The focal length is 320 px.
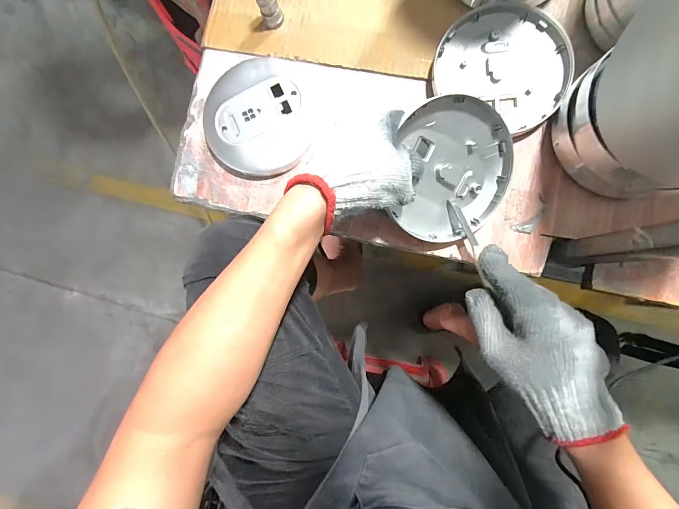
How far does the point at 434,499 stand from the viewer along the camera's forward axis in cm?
36.2

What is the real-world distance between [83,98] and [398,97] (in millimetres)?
1237

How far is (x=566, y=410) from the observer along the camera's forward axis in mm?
257

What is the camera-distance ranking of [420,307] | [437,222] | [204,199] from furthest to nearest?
[420,307], [204,199], [437,222]

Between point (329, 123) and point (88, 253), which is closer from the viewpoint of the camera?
point (329, 123)

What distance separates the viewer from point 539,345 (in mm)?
261

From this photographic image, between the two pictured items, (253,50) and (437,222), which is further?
(253,50)

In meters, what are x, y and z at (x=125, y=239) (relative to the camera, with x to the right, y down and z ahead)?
(-0.715, -0.051, 1.085)

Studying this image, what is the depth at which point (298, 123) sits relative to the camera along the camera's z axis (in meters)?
0.36

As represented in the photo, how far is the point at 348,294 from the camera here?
92.1 centimetres

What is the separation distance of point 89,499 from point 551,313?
0.36 metres

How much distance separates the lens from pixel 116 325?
1.18 metres

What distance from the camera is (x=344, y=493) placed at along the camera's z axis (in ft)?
1.16

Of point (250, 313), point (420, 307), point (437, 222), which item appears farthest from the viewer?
point (420, 307)

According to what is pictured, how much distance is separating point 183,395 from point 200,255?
122 mm

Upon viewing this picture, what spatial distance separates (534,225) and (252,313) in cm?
30.0

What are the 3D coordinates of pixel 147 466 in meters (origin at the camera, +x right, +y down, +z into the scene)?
(-0.129, 0.142, 0.217)

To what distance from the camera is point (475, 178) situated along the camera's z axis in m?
0.34

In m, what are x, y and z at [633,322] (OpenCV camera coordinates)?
(0.829, 0.192, 0.917)

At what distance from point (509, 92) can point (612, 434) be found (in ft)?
1.09

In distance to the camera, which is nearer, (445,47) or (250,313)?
(250,313)

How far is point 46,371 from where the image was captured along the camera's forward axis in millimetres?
1191

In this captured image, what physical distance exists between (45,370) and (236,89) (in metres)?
1.40
